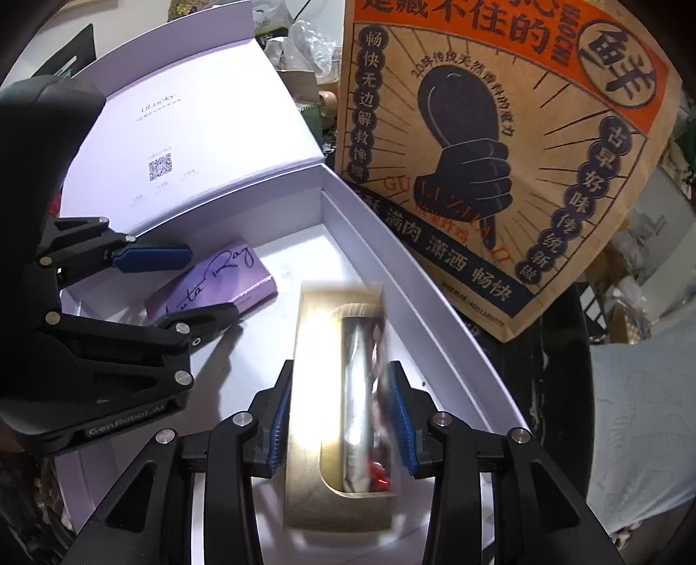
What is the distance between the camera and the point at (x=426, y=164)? 11.8 centimeters
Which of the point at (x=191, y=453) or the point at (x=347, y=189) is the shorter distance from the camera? The point at (x=191, y=453)
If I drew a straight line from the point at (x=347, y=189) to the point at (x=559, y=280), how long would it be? 12.7 centimeters
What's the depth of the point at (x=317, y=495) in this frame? 6.7 centimeters
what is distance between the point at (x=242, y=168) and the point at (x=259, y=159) 1.3 centimeters
